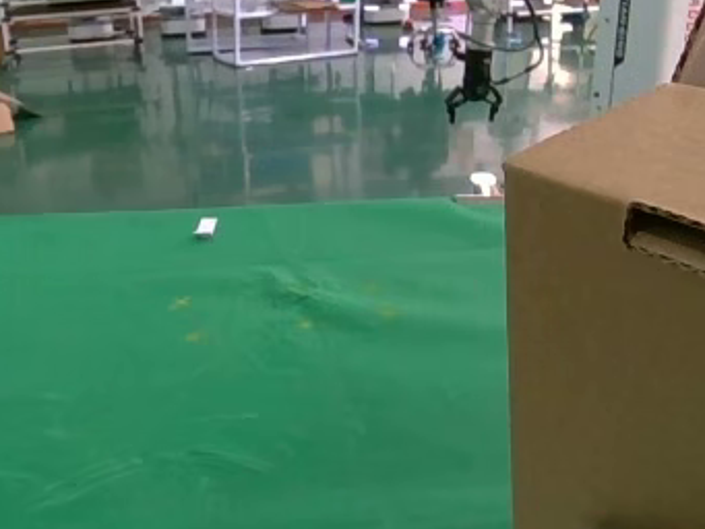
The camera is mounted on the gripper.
Operator: Camera distance of the spot at (193, 449)? Tell me briefly.
Robot: It's roughly 0.544 metres from the lens.
Operator: Work out which of the spot at (292, 17) and the spot at (493, 356) is closer to the camera. Tell me briefly.
Robot: The spot at (493, 356), I think.
Operator: Quick sanity check: the spot at (226, 104) more than 2 metres out from the camera?
Robot: Yes
Operator: What is the depth value of the spot at (106, 329)? Tell me briefly.
Robot: The camera is 0.686 metres from the spot at (106, 329).
Operator: For this photo, is the spot at (261, 468) or the spot at (5, 36) closer to the camera? Tell me briefly.
Robot: The spot at (261, 468) is nearer.
